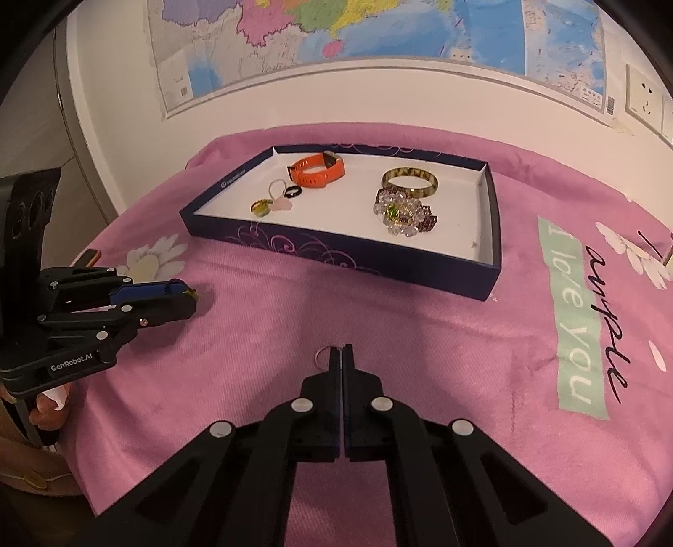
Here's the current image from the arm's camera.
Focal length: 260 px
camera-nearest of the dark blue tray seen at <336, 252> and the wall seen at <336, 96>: the dark blue tray
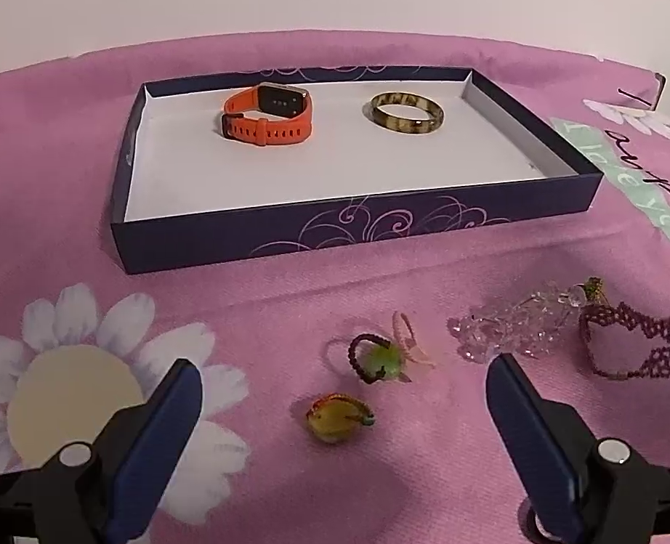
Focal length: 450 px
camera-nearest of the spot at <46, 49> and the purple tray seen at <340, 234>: the purple tray seen at <340, 234>
